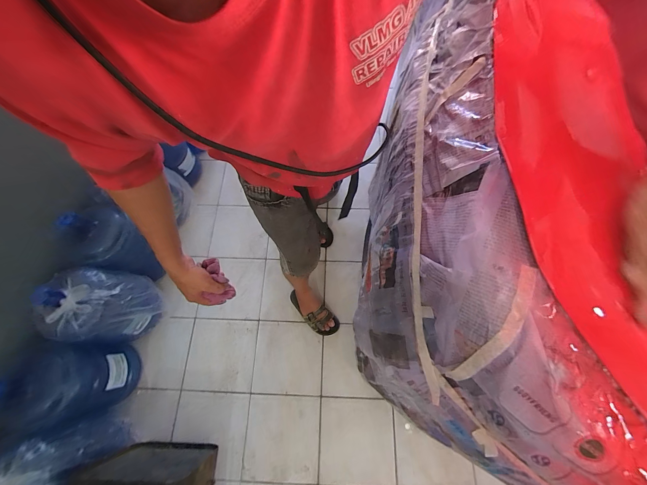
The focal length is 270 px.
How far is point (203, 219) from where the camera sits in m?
1.394

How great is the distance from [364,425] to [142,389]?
0.924 m

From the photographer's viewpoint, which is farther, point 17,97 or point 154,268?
point 154,268

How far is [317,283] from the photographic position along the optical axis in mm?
1299

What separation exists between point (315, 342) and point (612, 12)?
1.208 m

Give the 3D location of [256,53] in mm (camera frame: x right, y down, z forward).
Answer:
(-51, -144, 208)

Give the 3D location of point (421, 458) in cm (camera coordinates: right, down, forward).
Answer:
(38.0, 83.7, 105.9)

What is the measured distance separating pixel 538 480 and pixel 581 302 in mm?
327

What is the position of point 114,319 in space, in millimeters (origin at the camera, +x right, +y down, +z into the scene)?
(-739, 272, 965)

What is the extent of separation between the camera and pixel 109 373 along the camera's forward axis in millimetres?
988

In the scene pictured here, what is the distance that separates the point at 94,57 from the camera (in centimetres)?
18.9

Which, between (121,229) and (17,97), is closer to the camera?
(17,97)

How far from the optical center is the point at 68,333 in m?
0.918

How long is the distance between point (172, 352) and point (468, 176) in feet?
4.370

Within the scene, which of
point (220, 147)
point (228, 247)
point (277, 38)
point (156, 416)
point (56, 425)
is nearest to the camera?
point (277, 38)

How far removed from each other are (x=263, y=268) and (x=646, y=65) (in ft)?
4.192

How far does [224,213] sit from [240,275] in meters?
0.356

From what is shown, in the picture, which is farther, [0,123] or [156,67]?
[0,123]

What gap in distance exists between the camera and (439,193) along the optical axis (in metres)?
0.486

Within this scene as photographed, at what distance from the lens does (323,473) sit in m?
1.034

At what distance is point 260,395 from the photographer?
1135mm

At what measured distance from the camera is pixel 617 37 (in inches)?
10.74

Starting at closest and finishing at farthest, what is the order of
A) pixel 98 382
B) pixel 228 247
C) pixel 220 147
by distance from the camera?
1. pixel 220 147
2. pixel 98 382
3. pixel 228 247
